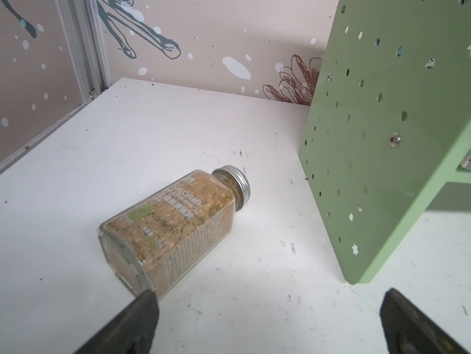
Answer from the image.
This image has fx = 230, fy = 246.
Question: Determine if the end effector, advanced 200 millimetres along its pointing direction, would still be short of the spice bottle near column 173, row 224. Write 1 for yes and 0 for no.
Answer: 0

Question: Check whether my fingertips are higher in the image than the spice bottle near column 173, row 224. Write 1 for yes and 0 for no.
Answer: 0.

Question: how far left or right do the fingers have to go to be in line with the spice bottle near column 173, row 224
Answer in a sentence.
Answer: Taken left-right from the claw, the spice bottle near column 173, row 224 is located 2.5 inches to the left.

